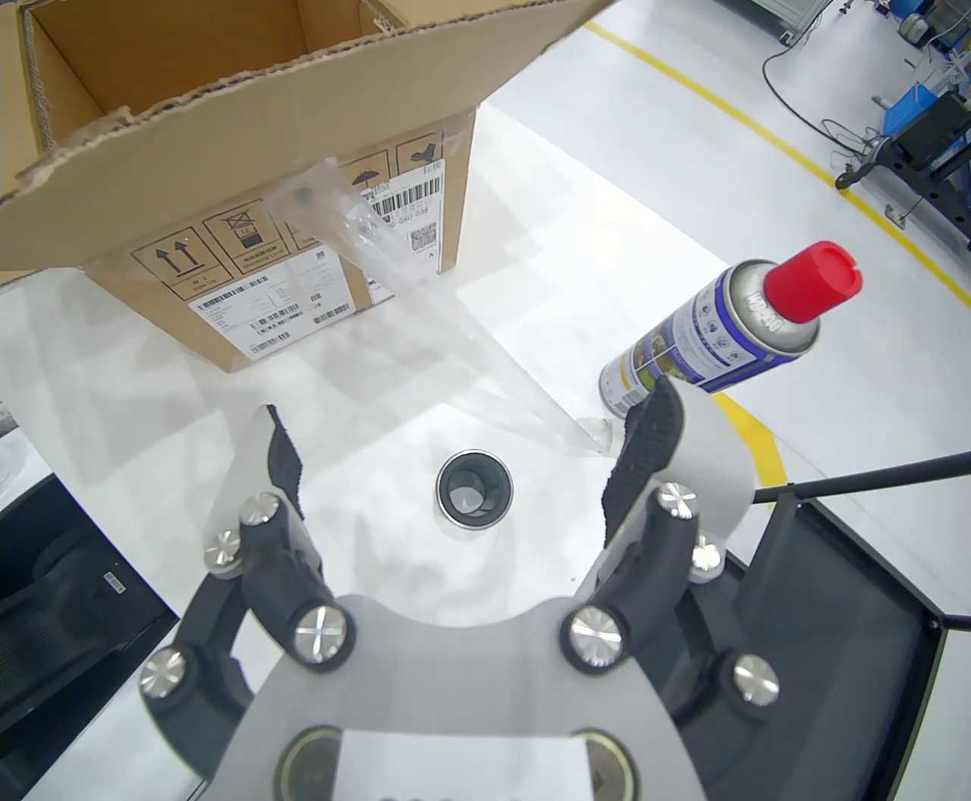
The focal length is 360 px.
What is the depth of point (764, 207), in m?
1.432
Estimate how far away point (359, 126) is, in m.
0.169
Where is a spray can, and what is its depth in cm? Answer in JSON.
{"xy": [753, 321], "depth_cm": 18.8}
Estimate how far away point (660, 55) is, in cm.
174.1
